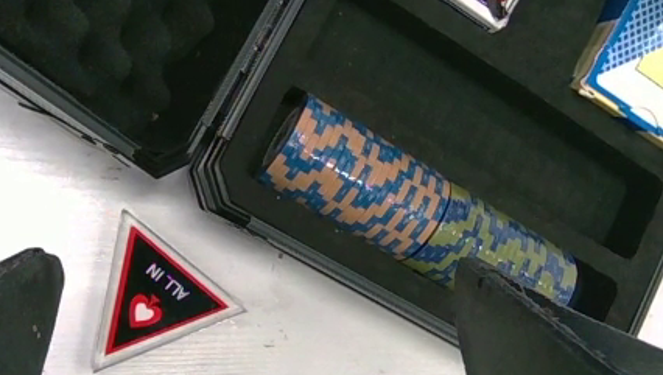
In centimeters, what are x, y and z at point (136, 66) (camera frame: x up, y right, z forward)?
(4.4, -7.1, 23.8)

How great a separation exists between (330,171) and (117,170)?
0.103m

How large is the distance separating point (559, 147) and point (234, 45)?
0.166 m

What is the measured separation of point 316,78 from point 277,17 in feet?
0.094

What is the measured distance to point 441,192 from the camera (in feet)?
0.886

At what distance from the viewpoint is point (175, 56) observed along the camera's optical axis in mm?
252

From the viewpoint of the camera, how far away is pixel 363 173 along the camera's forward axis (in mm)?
257

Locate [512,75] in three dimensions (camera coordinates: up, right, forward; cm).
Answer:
(4.9, 7.9, 30.2)

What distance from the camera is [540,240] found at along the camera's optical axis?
29.0 cm

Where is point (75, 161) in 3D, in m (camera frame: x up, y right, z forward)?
(0.012, -0.113, 0.288)

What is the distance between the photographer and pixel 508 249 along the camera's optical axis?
10.95 inches

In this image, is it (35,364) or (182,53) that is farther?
(182,53)

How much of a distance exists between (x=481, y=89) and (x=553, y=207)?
6.6cm

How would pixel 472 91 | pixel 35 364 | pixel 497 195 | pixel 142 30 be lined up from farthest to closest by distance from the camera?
pixel 472 91 > pixel 497 195 > pixel 142 30 > pixel 35 364

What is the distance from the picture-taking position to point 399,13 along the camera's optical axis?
11.53 inches

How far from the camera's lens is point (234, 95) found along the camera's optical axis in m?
0.262

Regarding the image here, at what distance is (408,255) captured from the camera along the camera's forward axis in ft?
0.893

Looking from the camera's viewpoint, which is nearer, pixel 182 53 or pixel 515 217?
pixel 182 53

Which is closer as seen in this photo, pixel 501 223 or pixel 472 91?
pixel 501 223

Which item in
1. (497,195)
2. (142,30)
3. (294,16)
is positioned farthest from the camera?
(497,195)

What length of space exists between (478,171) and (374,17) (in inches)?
3.24

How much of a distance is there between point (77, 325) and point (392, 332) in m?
0.150

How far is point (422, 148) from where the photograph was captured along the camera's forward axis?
0.284 m
